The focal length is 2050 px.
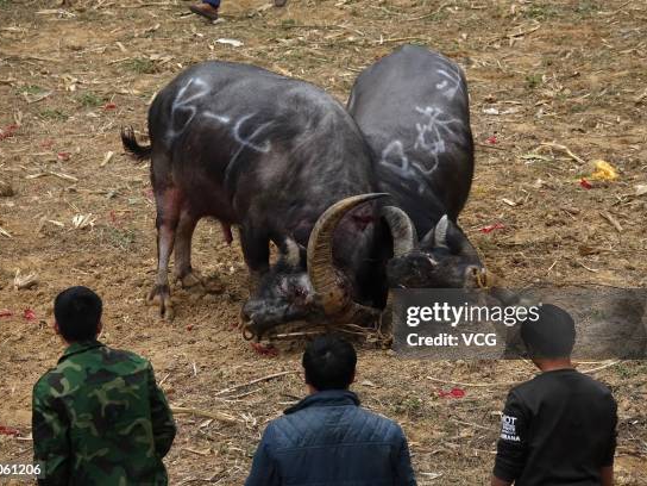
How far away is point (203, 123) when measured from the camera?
13.6 metres

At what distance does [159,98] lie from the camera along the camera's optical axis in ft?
46.7

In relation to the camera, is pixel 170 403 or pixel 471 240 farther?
pixel 471 240

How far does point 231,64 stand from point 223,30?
930 cm

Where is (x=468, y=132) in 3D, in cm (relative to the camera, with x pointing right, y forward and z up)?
(103, 1464, 79)

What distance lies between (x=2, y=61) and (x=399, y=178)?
9.91 m

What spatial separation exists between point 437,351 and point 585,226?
3241mm

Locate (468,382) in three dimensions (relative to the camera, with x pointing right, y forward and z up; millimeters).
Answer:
(830, 11764, -803)

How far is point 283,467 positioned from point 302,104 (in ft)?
21.4

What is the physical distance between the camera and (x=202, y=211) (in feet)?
45.9

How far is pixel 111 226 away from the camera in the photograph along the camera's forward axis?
16.1 meters

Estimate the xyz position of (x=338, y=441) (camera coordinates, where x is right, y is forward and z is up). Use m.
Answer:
(0.05, 6.89, -0.67)

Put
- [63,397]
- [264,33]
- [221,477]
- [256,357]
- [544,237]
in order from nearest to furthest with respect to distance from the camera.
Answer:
[63,397] < [221,477] < [256,357] < [544,237] < [264,33]

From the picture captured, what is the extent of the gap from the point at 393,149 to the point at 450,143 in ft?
1.84

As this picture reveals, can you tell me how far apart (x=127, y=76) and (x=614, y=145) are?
597 centimetres

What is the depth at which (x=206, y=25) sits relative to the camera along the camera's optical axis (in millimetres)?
23812

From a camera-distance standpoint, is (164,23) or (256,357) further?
(164,23)

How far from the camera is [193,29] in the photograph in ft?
77.5

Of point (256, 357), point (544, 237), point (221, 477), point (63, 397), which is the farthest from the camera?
point (544, 237)

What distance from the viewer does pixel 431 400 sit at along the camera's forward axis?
11412 millimetres

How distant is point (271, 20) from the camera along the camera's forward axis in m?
23.9

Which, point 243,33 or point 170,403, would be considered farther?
point 243,33

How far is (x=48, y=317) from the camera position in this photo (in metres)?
13.7
